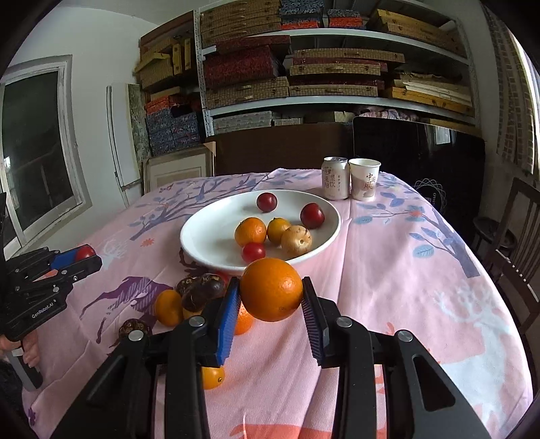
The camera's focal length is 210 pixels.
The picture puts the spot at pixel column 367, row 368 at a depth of 4.9 centimetres.
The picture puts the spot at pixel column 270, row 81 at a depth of 100.9 centimetres.
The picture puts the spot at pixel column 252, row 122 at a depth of 120.5 centimetres.
